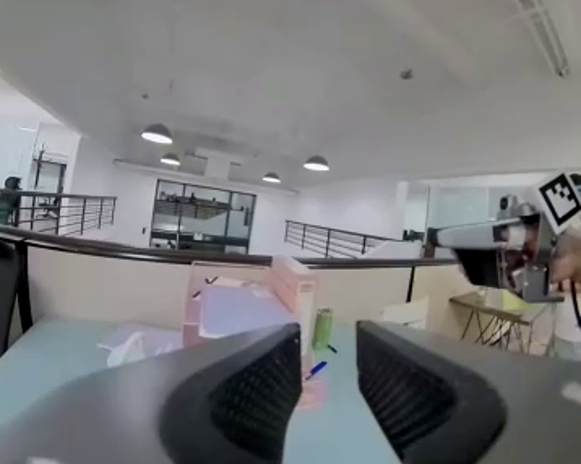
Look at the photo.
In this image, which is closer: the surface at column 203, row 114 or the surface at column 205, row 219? the surface at column 203, row 114
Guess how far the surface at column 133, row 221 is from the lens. 616 cm
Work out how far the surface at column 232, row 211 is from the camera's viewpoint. 727 cm
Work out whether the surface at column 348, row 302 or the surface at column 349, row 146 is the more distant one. the surface at column 349, row 146
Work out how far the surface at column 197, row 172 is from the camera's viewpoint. 688 cm
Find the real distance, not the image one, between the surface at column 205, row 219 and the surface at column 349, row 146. 459 cm
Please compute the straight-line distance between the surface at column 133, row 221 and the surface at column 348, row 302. 677 cm
